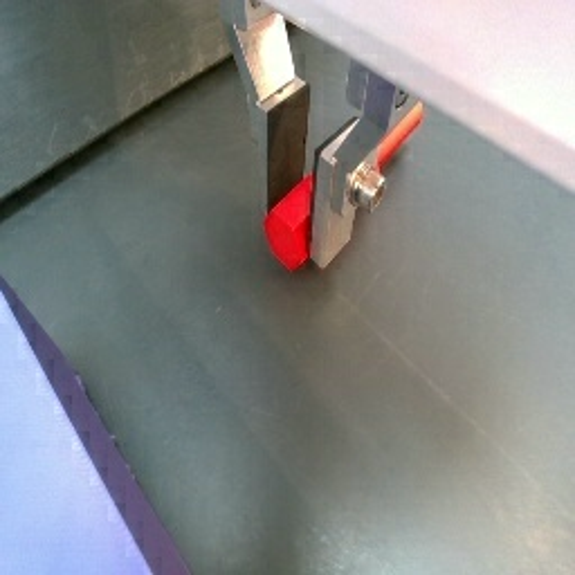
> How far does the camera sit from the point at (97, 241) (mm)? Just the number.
162
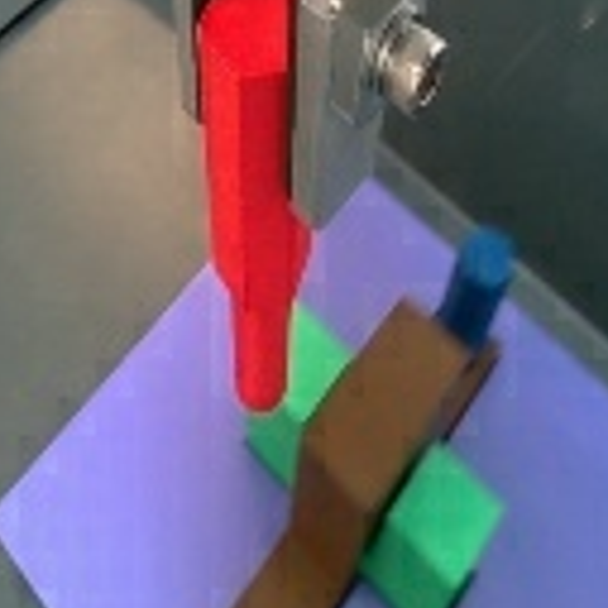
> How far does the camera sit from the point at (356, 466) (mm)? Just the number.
255
